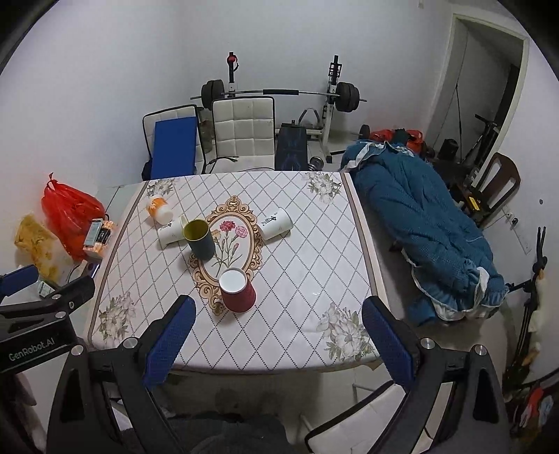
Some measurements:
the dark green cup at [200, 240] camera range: 20.1 in
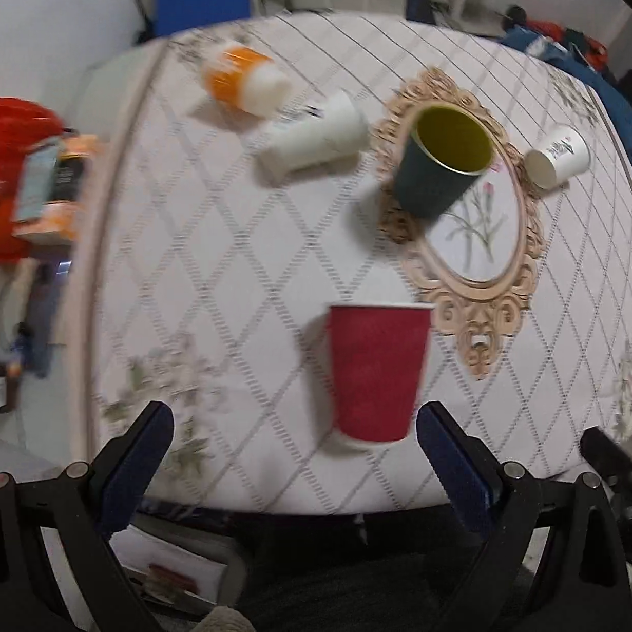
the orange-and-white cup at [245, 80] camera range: 10.3 in
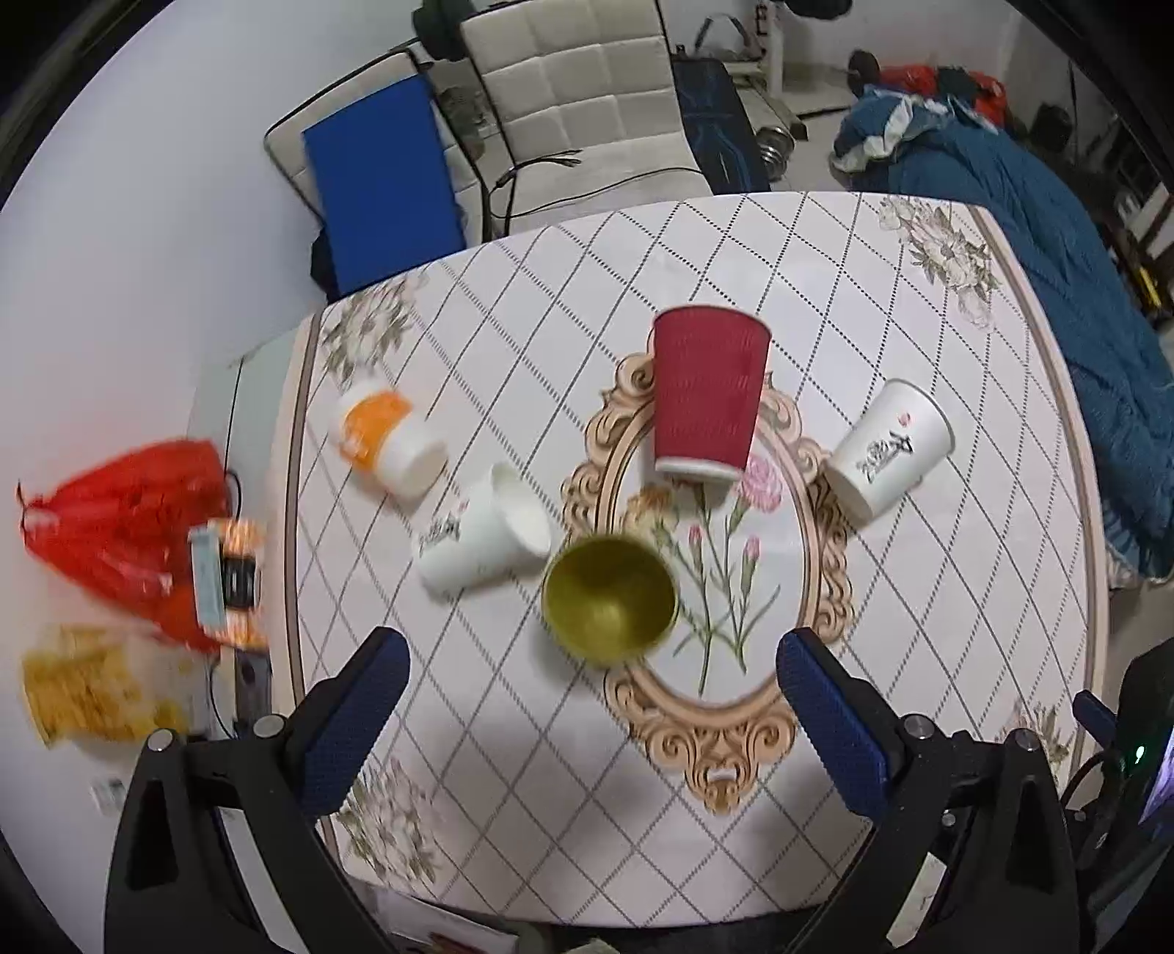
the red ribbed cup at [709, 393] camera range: 10.7 in
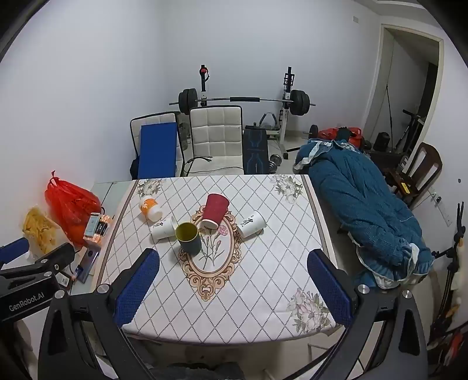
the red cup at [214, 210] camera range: 24.8 in
